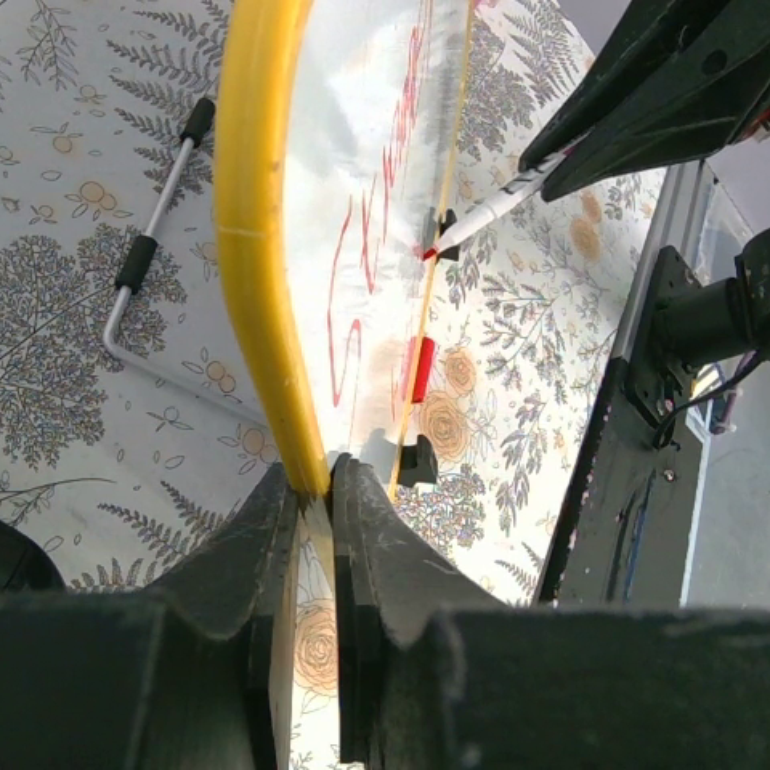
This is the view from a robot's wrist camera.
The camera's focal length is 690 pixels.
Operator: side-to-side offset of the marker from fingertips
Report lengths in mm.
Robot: Right by 72 millimeters.
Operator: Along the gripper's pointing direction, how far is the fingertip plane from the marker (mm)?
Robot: Around 168 millimeters.
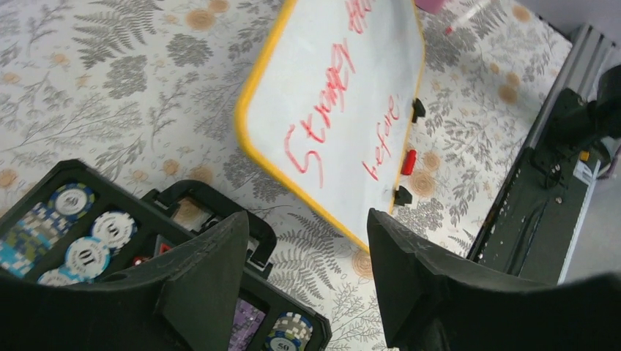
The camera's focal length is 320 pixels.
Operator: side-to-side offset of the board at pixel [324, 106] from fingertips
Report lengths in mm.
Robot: Right by 13 millimeters.
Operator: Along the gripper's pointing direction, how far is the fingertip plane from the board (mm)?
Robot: Around 132 millimeters.
